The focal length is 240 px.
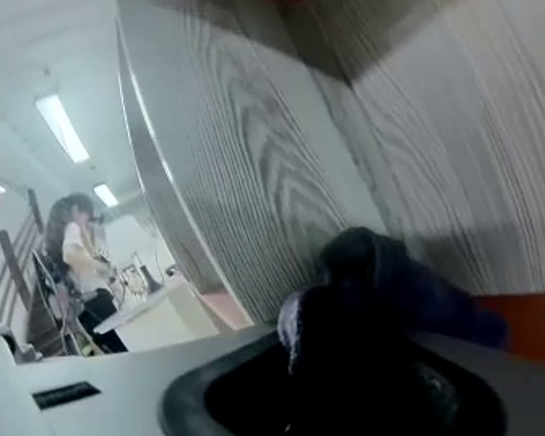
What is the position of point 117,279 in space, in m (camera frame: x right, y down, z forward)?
(-0.838, 0.329, 1.277)

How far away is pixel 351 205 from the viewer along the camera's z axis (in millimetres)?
137

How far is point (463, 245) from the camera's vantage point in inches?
5.27

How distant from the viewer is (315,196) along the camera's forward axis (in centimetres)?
12.8

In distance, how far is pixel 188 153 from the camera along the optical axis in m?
0.11

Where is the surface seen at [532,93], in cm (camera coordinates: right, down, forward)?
(11.8, -5.9, 6.4)

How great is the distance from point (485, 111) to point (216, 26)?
0.16 metres

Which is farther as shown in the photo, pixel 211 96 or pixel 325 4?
pixel 325 4

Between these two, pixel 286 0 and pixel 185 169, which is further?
pixel 286 0

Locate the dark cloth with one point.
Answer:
(381,300)

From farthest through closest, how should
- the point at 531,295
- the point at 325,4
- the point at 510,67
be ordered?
1. the point at 325,4
2. the point at 531,295
3. the point at 510,67

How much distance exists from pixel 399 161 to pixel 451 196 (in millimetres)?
43

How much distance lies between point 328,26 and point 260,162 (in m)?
0.12

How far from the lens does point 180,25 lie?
0.11 m

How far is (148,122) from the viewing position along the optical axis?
0.10 metres

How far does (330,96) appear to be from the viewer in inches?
5.71

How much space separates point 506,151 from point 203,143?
0.15 m

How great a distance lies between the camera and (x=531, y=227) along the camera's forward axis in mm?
89
